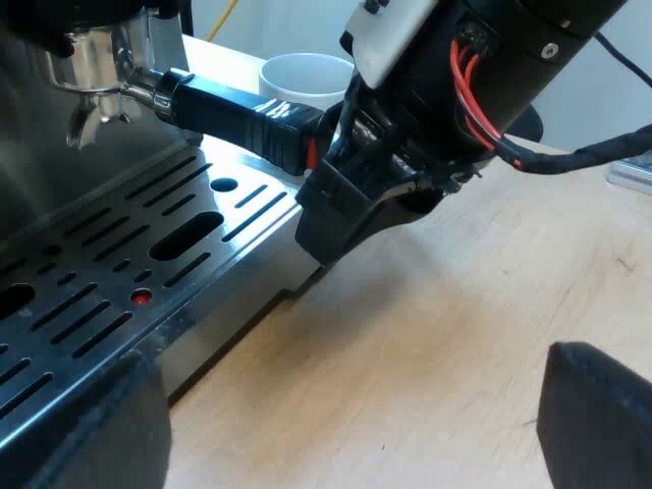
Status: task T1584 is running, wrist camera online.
(1) What's the z-distance of the round white mug near [306, 77] from the camera?
Solution: 0.513 meters.
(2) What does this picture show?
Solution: A black robotic gripper with red wires is at the handle of a portafilter on a metal coffee machine, with a white cup behind it on a pale wooden surface.
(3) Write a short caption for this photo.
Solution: A robot gripper reaches for the handle on a coffee machine.
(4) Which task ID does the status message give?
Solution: The task ID is T1584.
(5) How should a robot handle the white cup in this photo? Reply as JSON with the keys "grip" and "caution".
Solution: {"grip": "close gently around the sides and keep it upright", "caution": "avoid knocking it against nearby objects, and move slowly in case it holds liquid"}
